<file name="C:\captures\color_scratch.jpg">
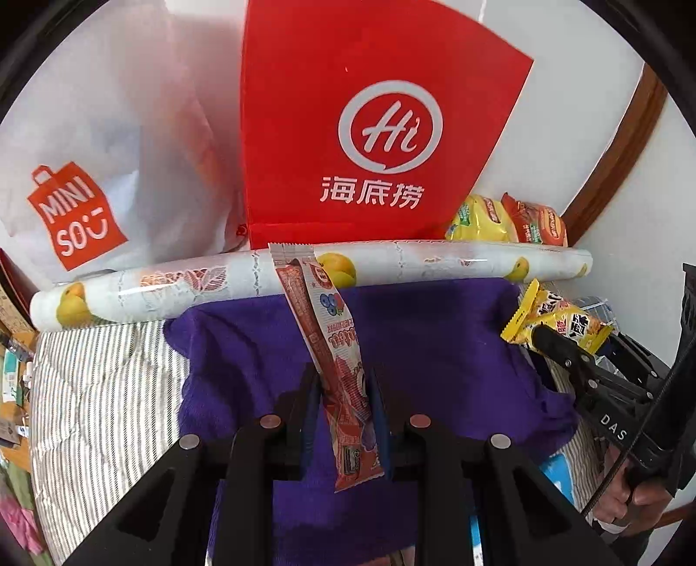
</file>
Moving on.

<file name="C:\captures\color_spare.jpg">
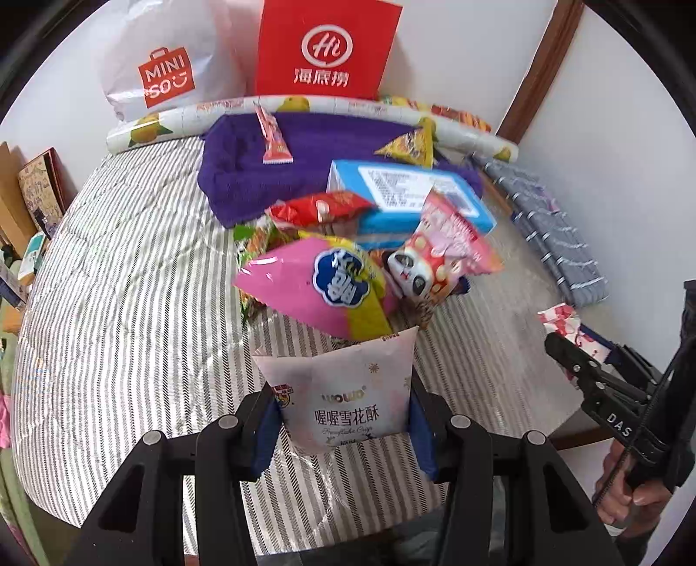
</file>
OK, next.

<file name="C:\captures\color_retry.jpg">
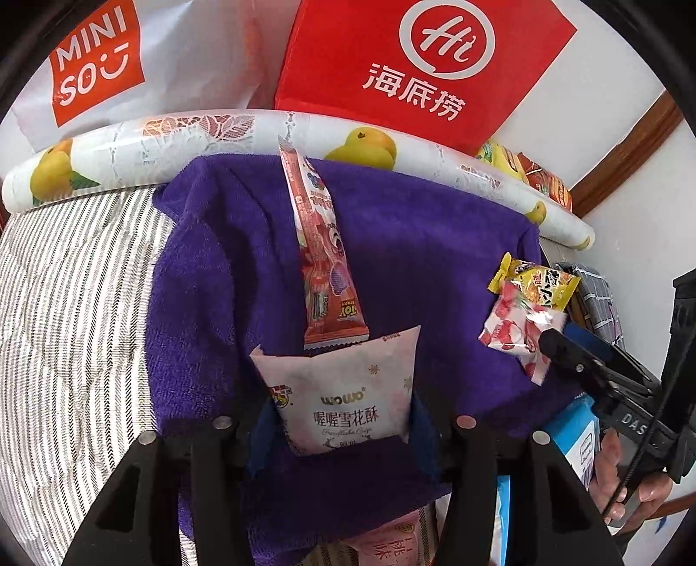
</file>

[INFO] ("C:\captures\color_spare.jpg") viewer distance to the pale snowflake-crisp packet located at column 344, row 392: 0.095m
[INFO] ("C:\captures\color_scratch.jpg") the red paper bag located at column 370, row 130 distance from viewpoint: 0.169m
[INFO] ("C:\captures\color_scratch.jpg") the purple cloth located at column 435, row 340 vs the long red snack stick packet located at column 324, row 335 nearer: The long red snack stick packet
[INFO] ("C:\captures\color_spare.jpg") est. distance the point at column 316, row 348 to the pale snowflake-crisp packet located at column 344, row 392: 0.097m
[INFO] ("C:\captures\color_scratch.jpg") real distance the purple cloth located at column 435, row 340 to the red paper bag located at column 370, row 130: 0.198m
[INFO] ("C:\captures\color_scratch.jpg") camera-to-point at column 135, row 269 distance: 0.173m
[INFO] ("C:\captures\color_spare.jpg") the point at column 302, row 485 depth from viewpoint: 0.139m
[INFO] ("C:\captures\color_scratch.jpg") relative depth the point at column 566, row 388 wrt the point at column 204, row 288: 0.066m
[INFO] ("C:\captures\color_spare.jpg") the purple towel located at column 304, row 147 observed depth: 0.337m
